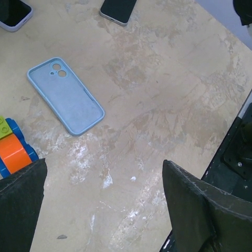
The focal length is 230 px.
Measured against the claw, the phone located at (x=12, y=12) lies left.
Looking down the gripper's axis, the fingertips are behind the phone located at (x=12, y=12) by 385 mm.
